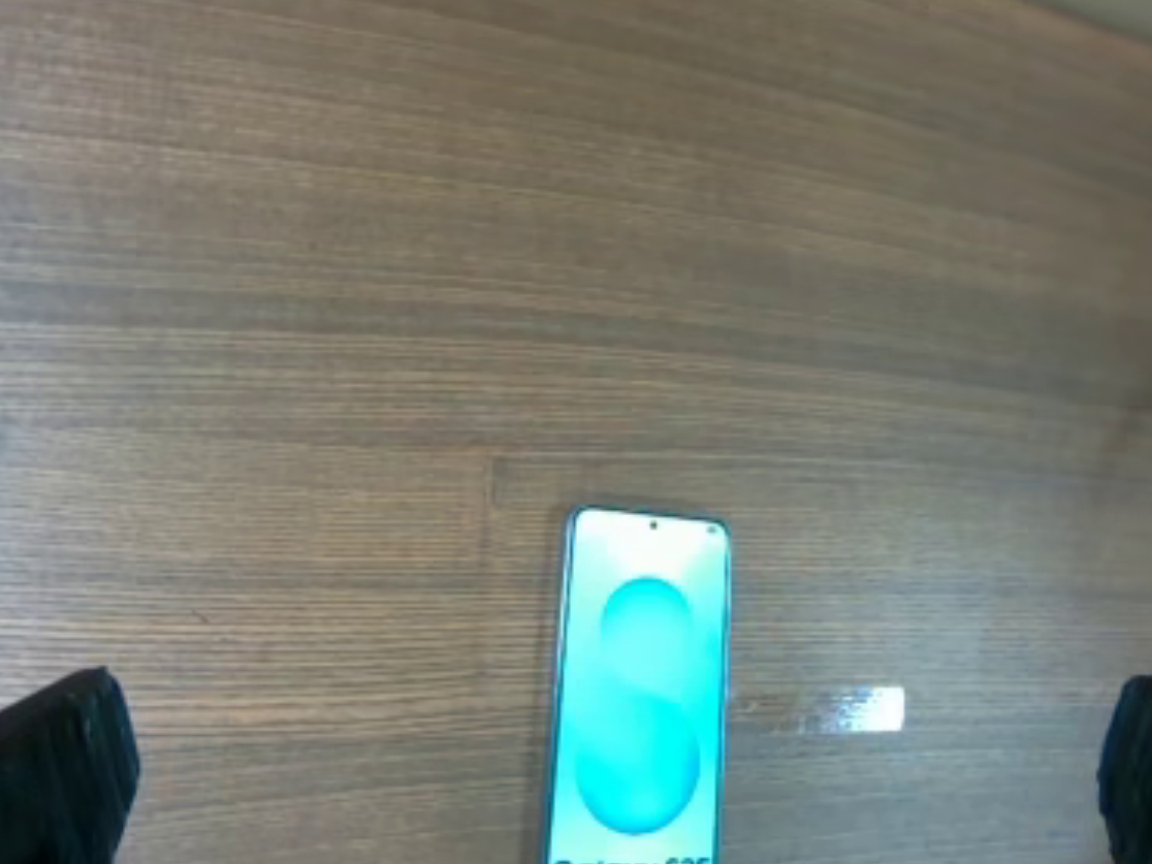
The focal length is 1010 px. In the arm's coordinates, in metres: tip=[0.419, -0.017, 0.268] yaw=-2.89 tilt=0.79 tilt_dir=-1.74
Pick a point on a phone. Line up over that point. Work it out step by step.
Phone: pixel (642, 651)
Where the gripper would land: (317, 652)
Offset right in the picture ≈ 0.120 m
Offset up in the picture ≈ 0.000 m
Picture right, in the arm's axes = (cos(yaw), sin(yaw)) = (cos(-2.89), sin(-2.89)) = (-0.969, -0.249)
Picture up, in the arm's axes = (-sin(yaw), cos(yaw)) = (0.249, -0.969)
Move = offset right × picture right + offset up × picture up = 0.120 × (-0.969, -0.249) + 0.000 × (0.249, -0.969) = (-0.116, -0.030) m
New position = tip + move = (0.419, -0.017) + (-0.116, -0.030) = (0.303, -0.047) m
Distance to move = √((-0.116)² + (-0.030)²) = 0.120 m
Already lined up (within 0.02 m)? 0.120 ≥ 0.02, so no
